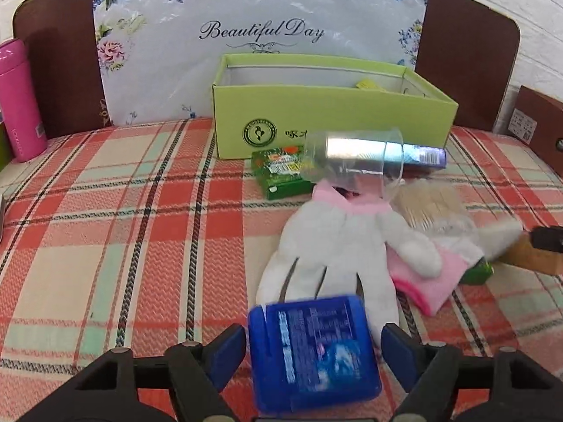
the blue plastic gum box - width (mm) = 52
